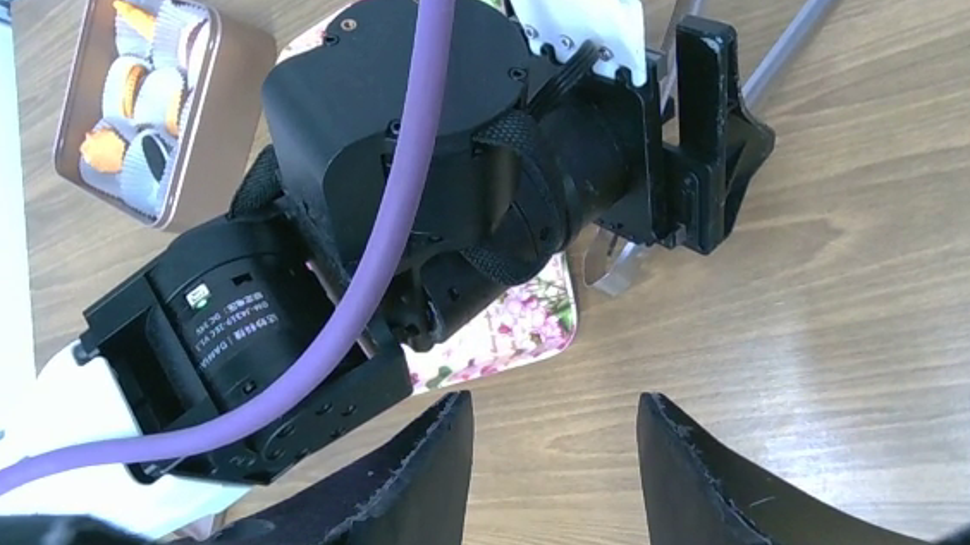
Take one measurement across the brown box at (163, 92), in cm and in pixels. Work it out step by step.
Actual size ≈ 19.6 cm
Opposite edges: (131, 213), (189, 1)
Size in the image = √((189 − 131)² + (213 − 1)²) = 220 px
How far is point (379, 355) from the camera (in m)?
0.226
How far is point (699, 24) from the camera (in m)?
0.240
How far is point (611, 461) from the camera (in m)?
0.419
